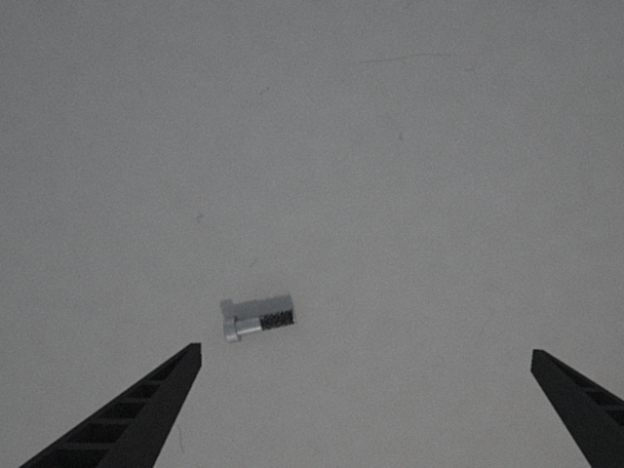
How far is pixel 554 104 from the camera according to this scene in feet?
0.95

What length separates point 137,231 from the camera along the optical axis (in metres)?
0.30

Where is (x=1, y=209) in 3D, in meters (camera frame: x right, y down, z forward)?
(-0.175, -0.014, 0.304)

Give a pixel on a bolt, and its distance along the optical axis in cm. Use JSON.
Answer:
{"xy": [255, 325], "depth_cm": 30.0}

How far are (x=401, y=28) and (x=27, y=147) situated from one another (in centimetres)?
22.0

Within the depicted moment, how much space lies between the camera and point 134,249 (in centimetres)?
30.7

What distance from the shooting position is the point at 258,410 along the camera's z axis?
32.2cm

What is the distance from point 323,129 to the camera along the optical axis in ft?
0.97

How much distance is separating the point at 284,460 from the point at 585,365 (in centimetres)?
20.2

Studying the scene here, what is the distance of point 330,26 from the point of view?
0.937 ft

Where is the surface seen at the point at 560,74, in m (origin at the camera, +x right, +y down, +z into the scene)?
(0.144, -0.093, 0.287)

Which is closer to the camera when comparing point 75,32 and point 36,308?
point 75,32

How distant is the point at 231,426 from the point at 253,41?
0.758ft

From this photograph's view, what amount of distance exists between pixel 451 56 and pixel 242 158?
0.13 metres

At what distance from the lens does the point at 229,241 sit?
306mm

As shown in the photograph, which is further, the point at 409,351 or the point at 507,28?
the point at 409,351

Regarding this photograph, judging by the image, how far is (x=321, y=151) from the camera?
0.973 ft
